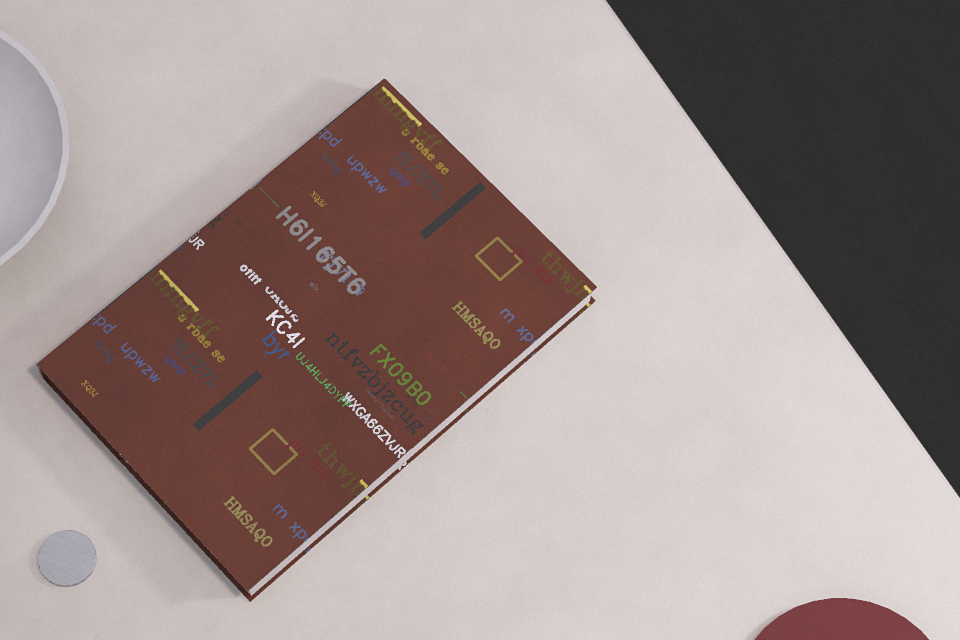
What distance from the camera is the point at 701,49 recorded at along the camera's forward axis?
1.995 meters

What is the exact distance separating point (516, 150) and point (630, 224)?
0.202ft

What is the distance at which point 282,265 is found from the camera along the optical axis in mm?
1201

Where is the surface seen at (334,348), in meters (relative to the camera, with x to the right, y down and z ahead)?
(-0.062, 0.012, 1.187)

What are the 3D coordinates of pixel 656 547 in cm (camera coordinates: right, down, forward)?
(7.4, 9.6, 117.3)

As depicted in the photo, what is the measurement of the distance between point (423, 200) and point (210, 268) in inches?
3.82

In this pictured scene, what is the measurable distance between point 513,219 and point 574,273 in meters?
0.036

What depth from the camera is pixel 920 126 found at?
5.583ft

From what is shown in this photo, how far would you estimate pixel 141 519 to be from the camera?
1.176 metres

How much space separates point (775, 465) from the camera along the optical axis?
3.892 ft

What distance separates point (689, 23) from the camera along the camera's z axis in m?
1.989

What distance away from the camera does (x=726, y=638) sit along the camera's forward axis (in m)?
1.158

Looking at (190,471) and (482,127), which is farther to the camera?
(482,127)

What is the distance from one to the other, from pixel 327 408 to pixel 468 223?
104 millimetres

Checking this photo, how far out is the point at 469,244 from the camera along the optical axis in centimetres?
120.5

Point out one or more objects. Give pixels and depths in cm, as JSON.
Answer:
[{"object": "coin", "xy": [67, 558], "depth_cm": 116.8}]

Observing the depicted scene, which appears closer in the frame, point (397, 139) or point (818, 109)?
point (397, 139)

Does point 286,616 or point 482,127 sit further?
point 482,127
